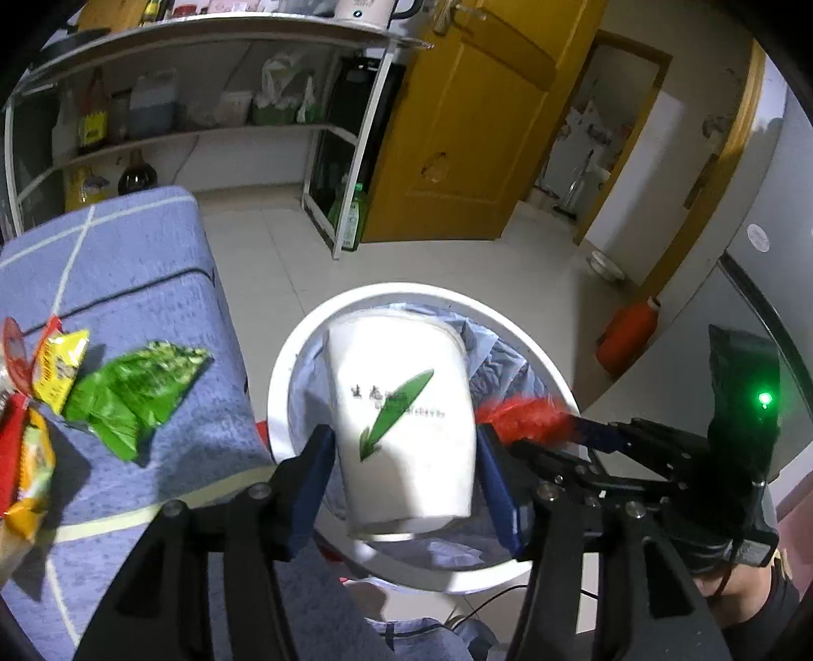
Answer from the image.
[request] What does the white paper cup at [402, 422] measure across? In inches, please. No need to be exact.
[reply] Roughly 2 in.
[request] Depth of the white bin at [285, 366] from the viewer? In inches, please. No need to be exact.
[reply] Roughly 7 in.
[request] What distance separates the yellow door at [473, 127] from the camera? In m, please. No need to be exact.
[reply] Roughly 0.88 m.
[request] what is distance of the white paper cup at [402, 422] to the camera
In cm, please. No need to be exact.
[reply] Roughly 10 cm.
